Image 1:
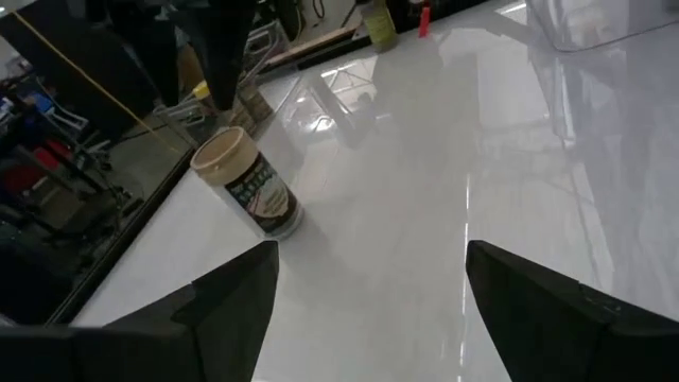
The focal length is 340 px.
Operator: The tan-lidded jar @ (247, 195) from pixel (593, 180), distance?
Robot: 276mm
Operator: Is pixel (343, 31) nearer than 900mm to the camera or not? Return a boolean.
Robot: true
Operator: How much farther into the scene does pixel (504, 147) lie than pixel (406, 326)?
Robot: 74mm
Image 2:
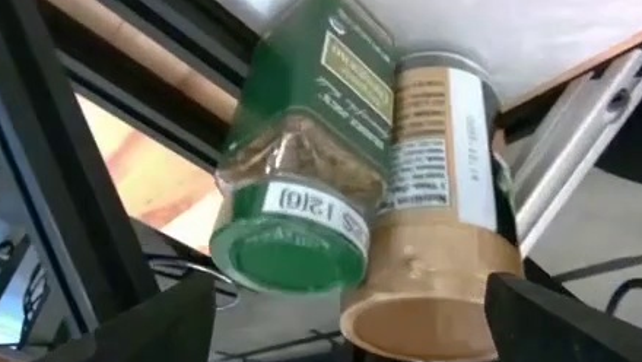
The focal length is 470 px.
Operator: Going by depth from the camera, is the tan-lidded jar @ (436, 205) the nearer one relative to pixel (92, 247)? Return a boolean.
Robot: false
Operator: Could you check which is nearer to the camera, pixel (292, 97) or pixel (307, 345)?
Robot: pixel (292, 97)
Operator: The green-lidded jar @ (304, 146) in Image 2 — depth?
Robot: 132mm
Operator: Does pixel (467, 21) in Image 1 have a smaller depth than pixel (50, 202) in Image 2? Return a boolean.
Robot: false
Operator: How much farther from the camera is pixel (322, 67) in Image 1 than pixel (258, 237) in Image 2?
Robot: 536mm
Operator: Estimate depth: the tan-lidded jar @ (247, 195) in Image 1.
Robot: 314mm
